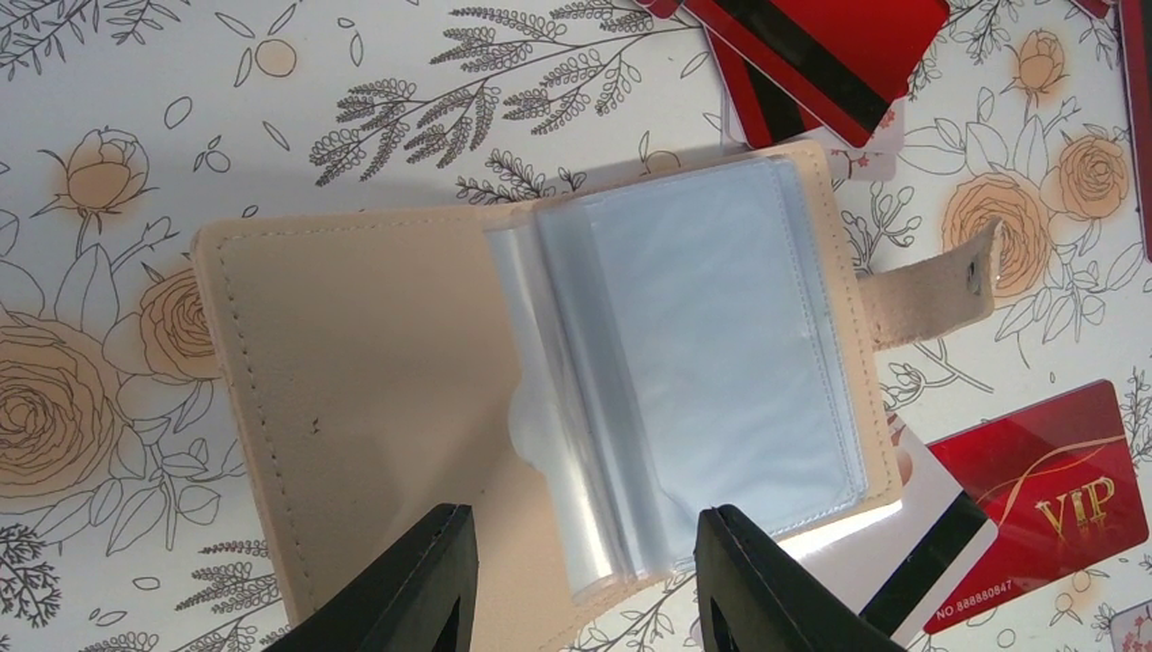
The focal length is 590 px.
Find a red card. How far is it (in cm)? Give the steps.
Location: (1042, 465)
Edges: (987, 424), (1048, 583)
Apparent span = sqrt((1048 - 987)^2 + (583 - 424)^2) = 170 px
Actual span: about 5.4 cm
Distance from the camera = focal length * actual span / apparent span = 590 * 5.4 / 170 = 18.7 cm
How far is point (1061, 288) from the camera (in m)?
0.181
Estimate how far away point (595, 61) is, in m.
0.154
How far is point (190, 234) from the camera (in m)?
0.136
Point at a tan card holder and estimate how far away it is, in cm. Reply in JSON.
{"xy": [362, 304], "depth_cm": 11.5}
